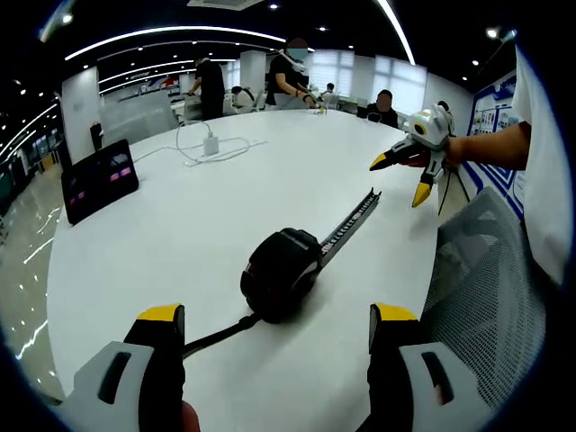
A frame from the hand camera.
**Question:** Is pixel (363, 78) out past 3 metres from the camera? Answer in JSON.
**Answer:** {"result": true}

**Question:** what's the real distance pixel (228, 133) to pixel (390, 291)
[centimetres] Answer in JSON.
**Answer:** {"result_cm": 78.5}

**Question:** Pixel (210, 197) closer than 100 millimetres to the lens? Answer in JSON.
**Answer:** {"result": false}

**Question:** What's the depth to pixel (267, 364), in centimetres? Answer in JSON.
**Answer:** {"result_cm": 14.6}

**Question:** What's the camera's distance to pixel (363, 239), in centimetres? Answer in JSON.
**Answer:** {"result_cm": 28.7}

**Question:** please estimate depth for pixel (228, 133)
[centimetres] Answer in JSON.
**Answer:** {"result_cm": 73.1}

